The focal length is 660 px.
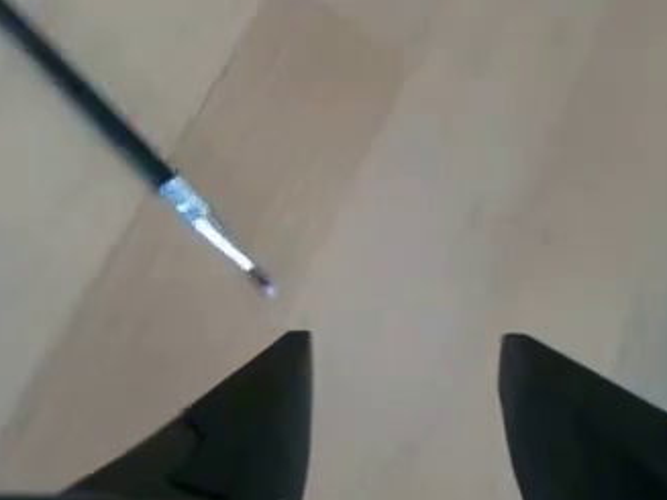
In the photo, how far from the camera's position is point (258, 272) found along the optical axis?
0.176 meters

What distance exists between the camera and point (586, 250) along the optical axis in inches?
7.91

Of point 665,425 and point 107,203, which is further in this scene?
point 107,203

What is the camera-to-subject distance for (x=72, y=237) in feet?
0.549

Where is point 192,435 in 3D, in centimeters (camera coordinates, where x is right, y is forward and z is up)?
(-1.5, 7.0, -1.9)

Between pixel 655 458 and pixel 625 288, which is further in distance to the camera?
pixel 625 288

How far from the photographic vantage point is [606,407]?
0.252ft

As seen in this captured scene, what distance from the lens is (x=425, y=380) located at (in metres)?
0.182

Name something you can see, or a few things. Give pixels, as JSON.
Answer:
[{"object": "silver band", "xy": [186, 201]}]

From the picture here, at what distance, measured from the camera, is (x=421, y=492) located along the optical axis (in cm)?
17.7

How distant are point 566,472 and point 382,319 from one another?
0.338 ft

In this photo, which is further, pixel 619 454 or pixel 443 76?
pixel 443 76

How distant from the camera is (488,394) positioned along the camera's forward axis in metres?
0.186

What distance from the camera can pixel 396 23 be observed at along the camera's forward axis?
0.651ft

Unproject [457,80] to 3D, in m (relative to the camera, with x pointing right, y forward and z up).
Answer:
(0.038, 0.200, 0.051)

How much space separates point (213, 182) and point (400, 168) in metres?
0.053

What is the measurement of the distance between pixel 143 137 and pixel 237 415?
0.118m

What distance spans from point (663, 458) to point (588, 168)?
0.156m
